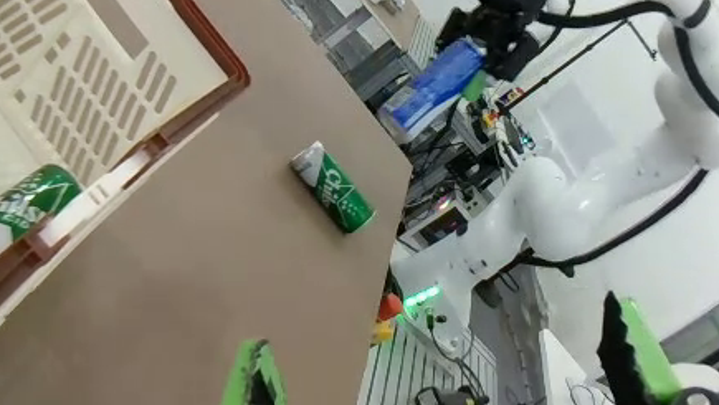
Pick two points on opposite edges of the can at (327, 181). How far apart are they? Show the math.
True size: about 13.5 cm
Endpoints: (303, 151), (363, 226)
Size in pixels = sqrt((363 - 303)^2 + (226 - 151)^2) = 96 px
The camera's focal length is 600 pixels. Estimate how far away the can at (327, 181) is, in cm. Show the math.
Depth = focal length * true size / size in pixels = 600 * 13.5 / 96 = 84.4 cm
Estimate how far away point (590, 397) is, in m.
1.410
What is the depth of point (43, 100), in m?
0.423
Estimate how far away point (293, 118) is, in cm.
91.2
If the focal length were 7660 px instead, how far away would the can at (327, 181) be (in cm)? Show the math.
Depth = focal length * true size / size in pixels = 7660 * 13.5 / 96 = 1077.2 cm
